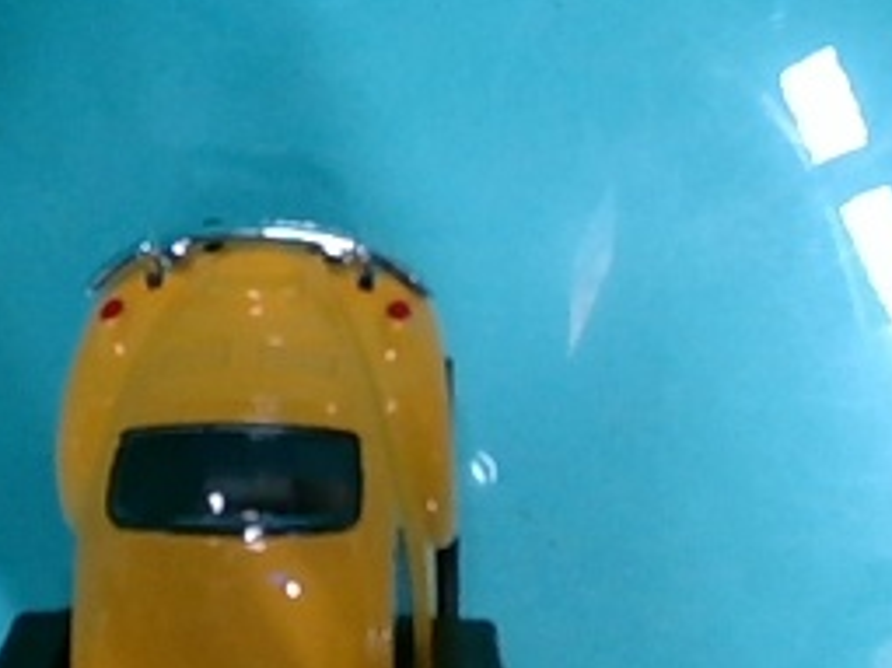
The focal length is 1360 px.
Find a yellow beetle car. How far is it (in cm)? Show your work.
Position in the image: (253, 452)
Opposite edges: (70, 640), (427, 625)
Apparent span = √((427 - 70)² + (640 - 625)²) = 357 px
Actual span ≈ 3.9 cm
Distance from the camera = focal length · actual span / apparent span = 1360 · 3.9 / 357 = 14.9 cm
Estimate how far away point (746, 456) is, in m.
0.19
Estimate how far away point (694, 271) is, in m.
0.18
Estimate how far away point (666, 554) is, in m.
0.19
